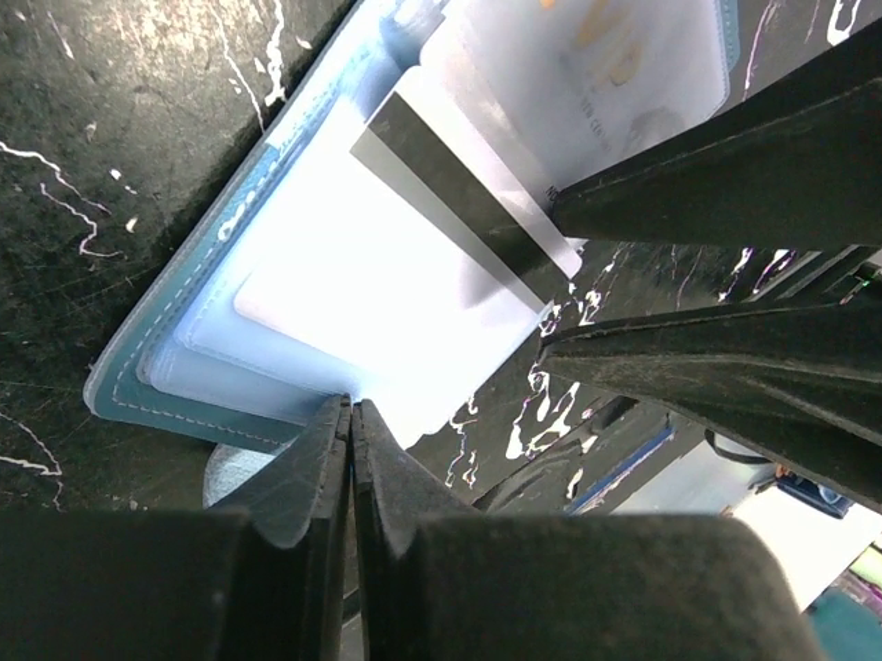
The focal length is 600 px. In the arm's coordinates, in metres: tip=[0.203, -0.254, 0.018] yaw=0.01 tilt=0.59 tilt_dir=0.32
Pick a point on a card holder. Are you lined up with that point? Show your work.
Card holder: at (145, 400)
Where the gripper would land: (331, 388)
Gap right in the picture ≈ -0.045 m
Gap up in the picture ≈ 0.027 m (as if seen from straight overhead; perspective puts the point's pixel below the landing spot)
Picture right, in the arm's axes = (cos(yaw), sin(yaw)) = (cos(0.01), sin(0.01)) = (1.000, 0.010)
Picture up, in the arm's axes = (-sin(yaw), cos(yaw)) = (-0.010, 1.000)
Move = gap right × picture right + gap up × picture up = -0.045 × (1.000, 0.010) + 0.027 × (-0.010, 1.000) = (-0.045, 0.027) m
New position = tip + move = (0.203, -0.254) + (-0.045, 0.027) = (0.158, -0.227) m
Distance to move = √((-0.045)² + 0.027²) = 0.052 m
Lined up (within 0.02 m)? 0.052 ≥ 0.02, so no
